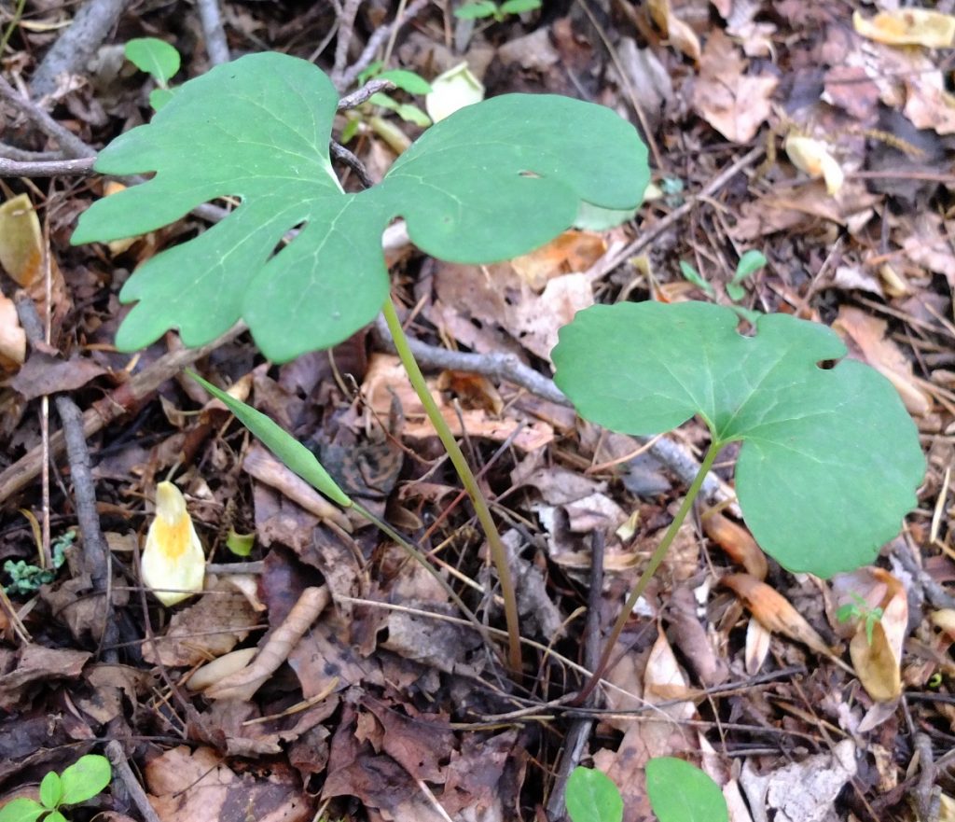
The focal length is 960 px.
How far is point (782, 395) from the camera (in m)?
0.307
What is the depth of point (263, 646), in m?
0.349
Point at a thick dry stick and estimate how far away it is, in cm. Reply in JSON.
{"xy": [78, 480], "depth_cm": 36.8}
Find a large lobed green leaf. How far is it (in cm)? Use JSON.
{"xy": [339, 240], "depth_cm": 25.0}
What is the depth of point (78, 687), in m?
0.336
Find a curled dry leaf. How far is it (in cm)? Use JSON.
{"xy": [875, 628], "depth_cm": 38.4}
